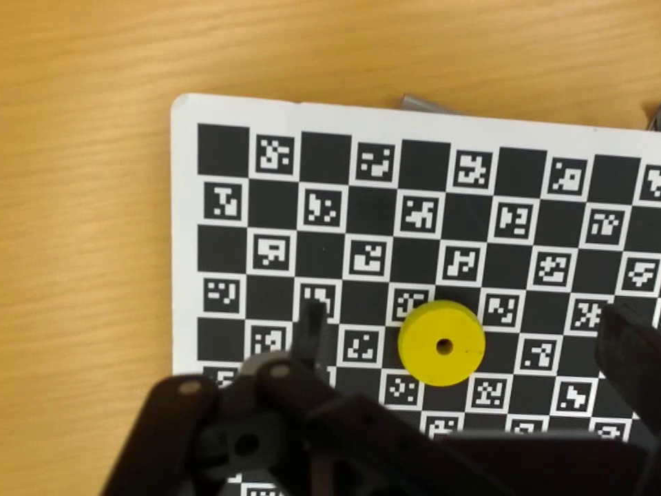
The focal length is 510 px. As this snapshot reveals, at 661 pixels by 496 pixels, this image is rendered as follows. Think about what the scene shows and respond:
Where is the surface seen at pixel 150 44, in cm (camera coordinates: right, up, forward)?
(-7.1, 8.1, 20.7)

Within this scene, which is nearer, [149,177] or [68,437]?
[149,177]

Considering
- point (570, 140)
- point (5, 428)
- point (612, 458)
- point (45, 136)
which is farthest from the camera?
point (5, 428)

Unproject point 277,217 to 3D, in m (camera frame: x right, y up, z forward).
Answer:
(-0.021, 0.012, 0.204)

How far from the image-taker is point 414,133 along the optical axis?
0.639 ft

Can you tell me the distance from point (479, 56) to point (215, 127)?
111 mm

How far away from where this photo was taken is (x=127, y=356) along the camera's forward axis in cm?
23.1

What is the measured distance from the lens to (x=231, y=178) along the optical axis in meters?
0.201

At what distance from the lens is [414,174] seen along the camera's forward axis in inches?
7.83

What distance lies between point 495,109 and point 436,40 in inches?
1.47

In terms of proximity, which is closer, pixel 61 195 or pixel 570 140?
pixel 570 140

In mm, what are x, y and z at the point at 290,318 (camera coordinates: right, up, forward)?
(-17, -30, 215)

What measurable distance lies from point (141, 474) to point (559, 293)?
18.0 cm

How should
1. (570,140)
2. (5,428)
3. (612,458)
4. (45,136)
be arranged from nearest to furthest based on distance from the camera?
(612,458), (570,140), (45,136), (5,428)

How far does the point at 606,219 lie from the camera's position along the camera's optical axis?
0.664 feet

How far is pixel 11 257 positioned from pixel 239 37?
133 mm

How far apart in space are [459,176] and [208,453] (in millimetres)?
140

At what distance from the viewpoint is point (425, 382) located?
0.210m

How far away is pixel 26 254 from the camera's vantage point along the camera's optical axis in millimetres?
224

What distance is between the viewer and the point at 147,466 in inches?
3.45

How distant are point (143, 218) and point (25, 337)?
0.074 meters

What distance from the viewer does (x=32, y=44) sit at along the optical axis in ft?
0.684
